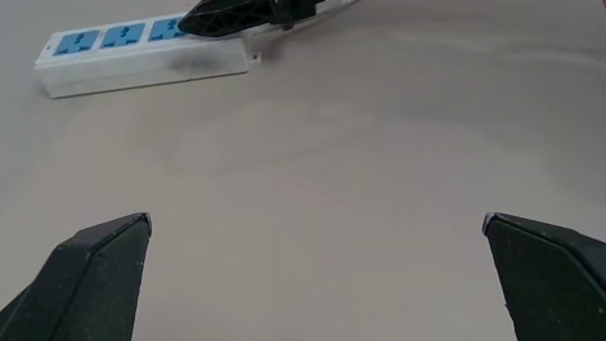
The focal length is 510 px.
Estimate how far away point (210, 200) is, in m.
0.314
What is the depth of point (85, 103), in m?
0.415
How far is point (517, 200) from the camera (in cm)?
27.4
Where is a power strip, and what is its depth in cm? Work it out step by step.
Position in the image: (140, 53)
Opposite edges: (35, 67), (244, 39)
Apparent span = sqrt((244 - 35)^2 + (67 - 39)^2) = 211 px
Actual span ≈ 17.3 cm
Distance = focal length * actual span / apparent span = 510 * 17.3 / 211 = 41.8 cm
